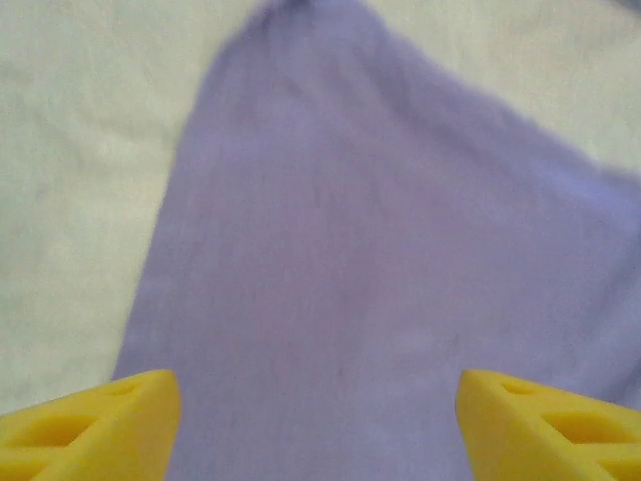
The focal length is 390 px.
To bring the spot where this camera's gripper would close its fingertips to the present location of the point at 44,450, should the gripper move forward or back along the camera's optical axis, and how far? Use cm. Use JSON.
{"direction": "back", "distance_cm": 3.3}

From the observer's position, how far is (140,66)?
8.94 inches

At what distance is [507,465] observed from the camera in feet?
0.23

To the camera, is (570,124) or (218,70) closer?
(218,70)

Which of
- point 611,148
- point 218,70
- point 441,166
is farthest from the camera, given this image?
point 611,148

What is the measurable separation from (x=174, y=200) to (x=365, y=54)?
15.5 centimetres

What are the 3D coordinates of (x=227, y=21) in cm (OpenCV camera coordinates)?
(-5.3, -13.5, 24.0)

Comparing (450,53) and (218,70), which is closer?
(218,70)

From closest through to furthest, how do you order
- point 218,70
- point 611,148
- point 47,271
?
point 47,271 → point 218,70 → point 611,148

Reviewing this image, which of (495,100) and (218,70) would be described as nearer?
(218,70)

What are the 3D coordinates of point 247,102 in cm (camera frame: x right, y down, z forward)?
(-4.1, -8.5, 24.0)

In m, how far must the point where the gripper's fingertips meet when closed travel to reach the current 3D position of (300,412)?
0.16

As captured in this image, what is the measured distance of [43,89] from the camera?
215mm

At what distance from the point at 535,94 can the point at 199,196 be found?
0.25 m

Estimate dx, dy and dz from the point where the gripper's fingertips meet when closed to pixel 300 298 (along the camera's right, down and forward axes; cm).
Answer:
(-0.9, -0.1, 14.7)

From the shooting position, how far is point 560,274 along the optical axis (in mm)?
282

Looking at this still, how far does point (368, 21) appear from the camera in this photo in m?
0.26

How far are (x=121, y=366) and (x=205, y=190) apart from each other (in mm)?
108

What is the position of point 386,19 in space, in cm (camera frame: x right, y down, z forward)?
(4.8, -15.0, 26.4)

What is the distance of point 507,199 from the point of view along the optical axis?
0.28 m

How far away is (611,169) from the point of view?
29.8 centimetres

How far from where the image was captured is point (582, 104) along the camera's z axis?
295 millimetres

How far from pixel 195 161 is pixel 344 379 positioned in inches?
6.24

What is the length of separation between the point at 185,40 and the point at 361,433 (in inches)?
10.29

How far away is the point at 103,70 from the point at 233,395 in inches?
7.88

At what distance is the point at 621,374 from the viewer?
28.9cm

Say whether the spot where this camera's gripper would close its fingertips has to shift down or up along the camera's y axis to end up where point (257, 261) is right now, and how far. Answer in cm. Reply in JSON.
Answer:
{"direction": "up", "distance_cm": 2.4}
